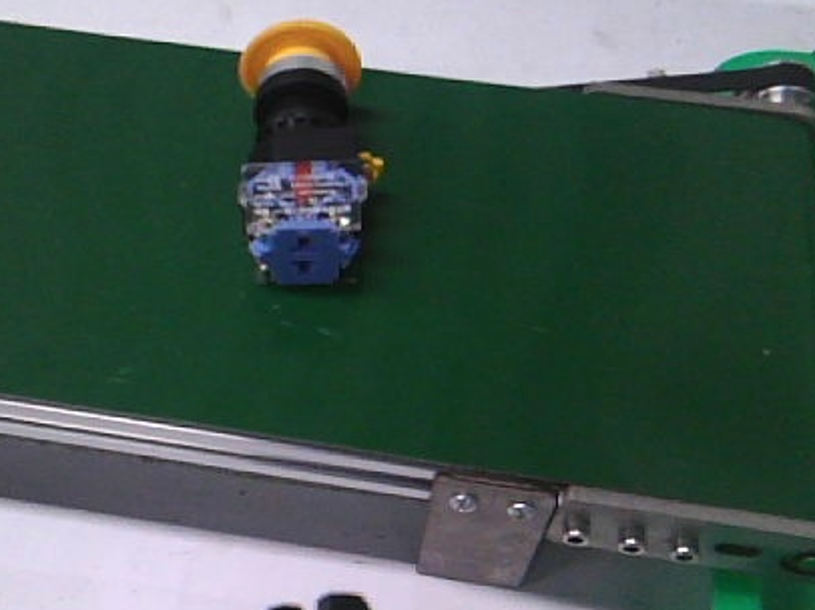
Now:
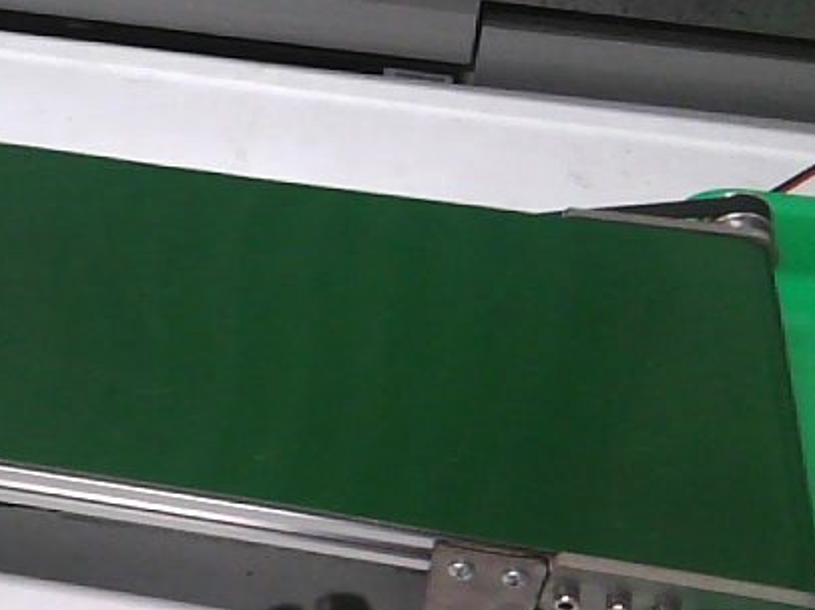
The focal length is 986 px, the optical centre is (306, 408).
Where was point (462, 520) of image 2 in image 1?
[466, 448]
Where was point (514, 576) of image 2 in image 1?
[521, 509]
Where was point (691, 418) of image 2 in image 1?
[720, 329]
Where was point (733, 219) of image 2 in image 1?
[775, 93]
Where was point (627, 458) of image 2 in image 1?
[647, 376]
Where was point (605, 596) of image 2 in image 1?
[617, 530]
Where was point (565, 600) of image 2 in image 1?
[574, 534]
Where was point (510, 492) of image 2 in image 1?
[518, 417]
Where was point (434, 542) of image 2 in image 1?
[435, 474]
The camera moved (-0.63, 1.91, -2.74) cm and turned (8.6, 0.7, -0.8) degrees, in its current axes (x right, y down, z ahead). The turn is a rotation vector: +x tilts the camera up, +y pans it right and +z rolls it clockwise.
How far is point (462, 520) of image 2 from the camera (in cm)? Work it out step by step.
In image 1: (466, 448)
Lens distortion: small
With the camera's turn undone = (466, 448) rotated by (-8.6, -0.7, 0.8) degrees = (455, 600)
Parallax in y = 600 - 520 = 80 px
Pixels from centre = 600 - 408 = 192 px
Depth = (focal length · move down - pixels from centre · move ahead) / parallax = (986 · 1.91 - 192 · (-2.74)) / 80 = (1883.26 - (-526.08)) / 80 = 2409.34 / 80 = 30.1 cm
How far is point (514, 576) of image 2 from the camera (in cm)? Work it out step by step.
In image 1: (521, 509)
Lens distortion: small
With the camera's turn undone = (521, 509) rotated by (-8.6, -0.7, 0.8) degrees = (512, 665)
Parallax in y = 665 - 576 = 89 px
Pixels from centre = 665 - 408 = 257 px
Depth = (focal length · move down - pixels from centre · move ahead) / parallax = (986 · 1.91 - 257 · (-2.74)) / 89 = (1883.26 - (-704.18)) / 89 = 2587.44 / 89 = 29.1 cm
